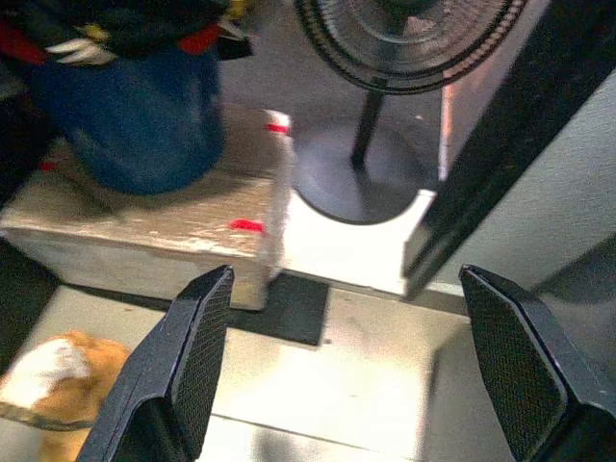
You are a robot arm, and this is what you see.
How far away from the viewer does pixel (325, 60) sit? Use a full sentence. The estimated depth of pixel (325, 60) from the camera is 58.5 centimetres.
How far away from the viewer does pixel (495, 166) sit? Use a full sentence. The estimated depth of pixel (495, 166) from the camera is 48.5 centimetres.
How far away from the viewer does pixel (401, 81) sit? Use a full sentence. The estimated depth of pixel (401, 81) from the camera is 60.0 centimetres.
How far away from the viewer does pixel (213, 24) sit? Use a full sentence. The estimated depth of pixel (213, 24) from the camera is 36.4 centimetres.
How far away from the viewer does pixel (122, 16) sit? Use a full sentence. The estimated depth of pixel (122, 16) from the camera is 31.5 centimetres.
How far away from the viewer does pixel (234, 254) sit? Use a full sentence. The estimated depth of pixel (234, 254) from the camera is 52.5 centimetres.
